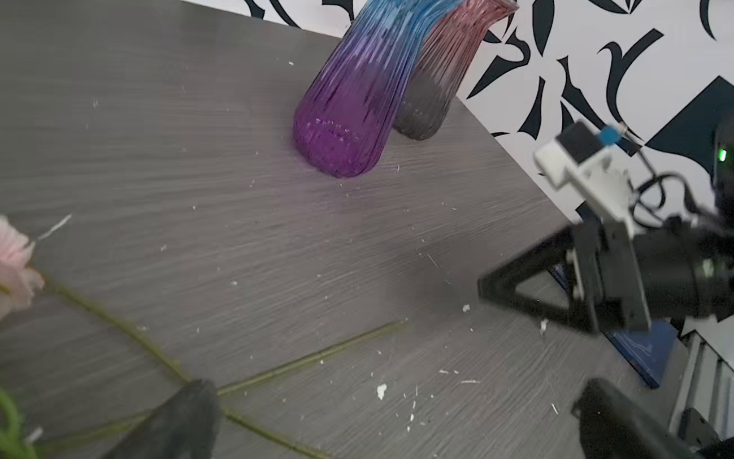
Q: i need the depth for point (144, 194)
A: 30.2 centimeters.
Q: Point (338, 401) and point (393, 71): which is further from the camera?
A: Point (393, 71).
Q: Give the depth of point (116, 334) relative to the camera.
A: 24.0 centimeters.
